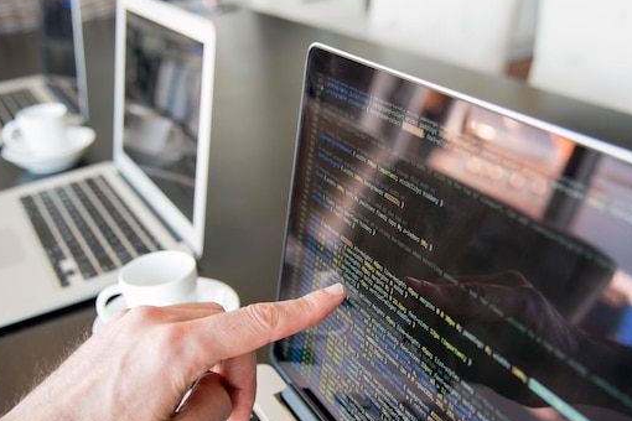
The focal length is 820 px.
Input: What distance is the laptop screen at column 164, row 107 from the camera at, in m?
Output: 0.824 metres.
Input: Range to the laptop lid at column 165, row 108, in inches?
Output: 32.3 inches.
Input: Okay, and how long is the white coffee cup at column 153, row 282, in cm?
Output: 8.6 centimetres.
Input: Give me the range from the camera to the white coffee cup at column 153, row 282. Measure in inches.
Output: 27.0 inches.
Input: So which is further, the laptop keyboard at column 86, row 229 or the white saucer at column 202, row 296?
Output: The laptop keyboard.
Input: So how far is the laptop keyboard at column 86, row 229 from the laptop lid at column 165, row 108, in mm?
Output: 155 millimetres.
